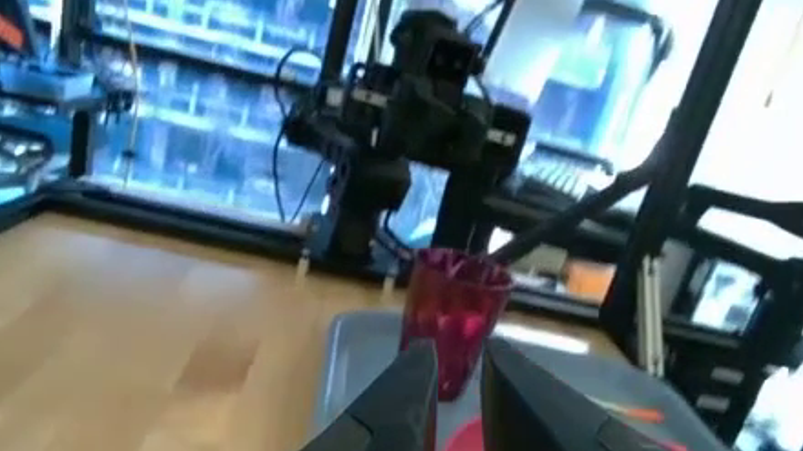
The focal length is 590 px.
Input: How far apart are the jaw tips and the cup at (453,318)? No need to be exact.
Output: 37 centimeters
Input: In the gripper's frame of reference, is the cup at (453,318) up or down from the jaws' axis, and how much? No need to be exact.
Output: 15 centimeters down
